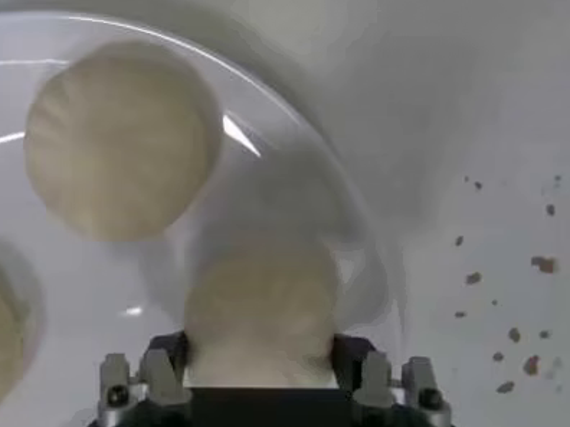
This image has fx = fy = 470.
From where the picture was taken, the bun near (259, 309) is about 9 in away.
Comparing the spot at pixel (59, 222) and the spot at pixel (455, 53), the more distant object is the spot at pixel (455, 53).
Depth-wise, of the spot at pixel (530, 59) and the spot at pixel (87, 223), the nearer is the spot at pixel (87, 223).
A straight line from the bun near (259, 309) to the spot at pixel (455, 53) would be 7 in long.
